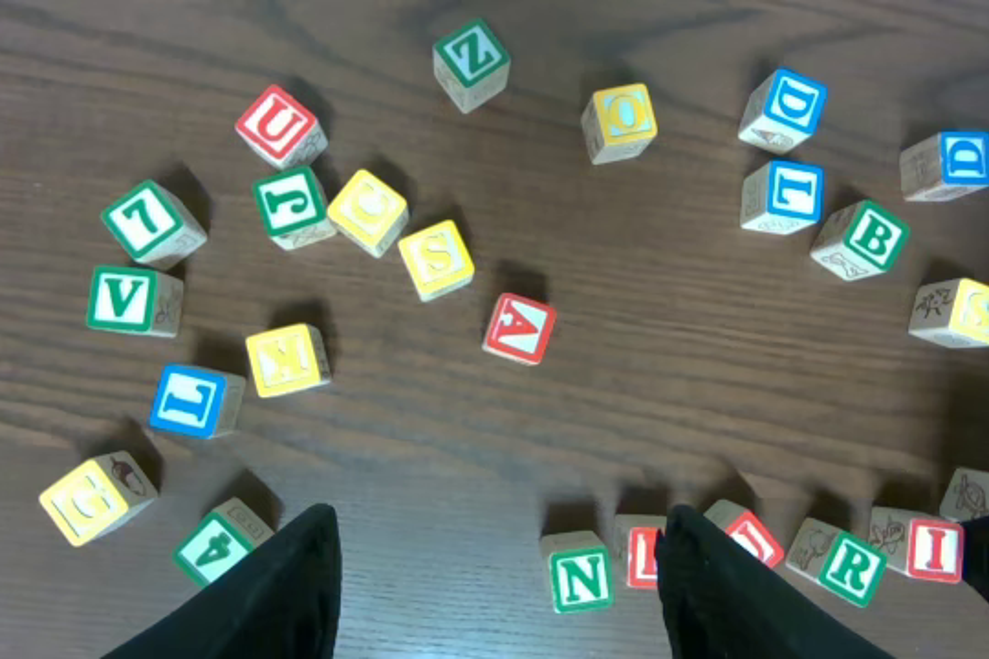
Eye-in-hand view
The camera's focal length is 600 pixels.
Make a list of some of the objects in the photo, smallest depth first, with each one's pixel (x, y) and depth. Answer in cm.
- yellow letter block: [99, 495], 27.4 cm
- blue letter block: [198, 403], 28.1 cm
- green letter block: [149, 302], 28.2 cm
- yellow letter block: [290, 359], 28.6 cm
- green letter block: [577, 562], 28.9 cm
- green letter block: [292, 205], 29.2 cm
- red letter block: [634, 535], 29.3 cm
- red letter block: [277, 127], 29.5 cm
- yellow letter block: [367, 211], 29.6 cm
- yellow letter block: [436, 259], 29.6 cm
- red letter block: [521, 328], 29.6 cm
- green letter block: [854, 570], 30.0 cm
- green letter block: [471, 64], 30.5 cm
- yellow letter block: [619, 123], 30.9 cm
- green letter block: [874, 235], 31.6 cm

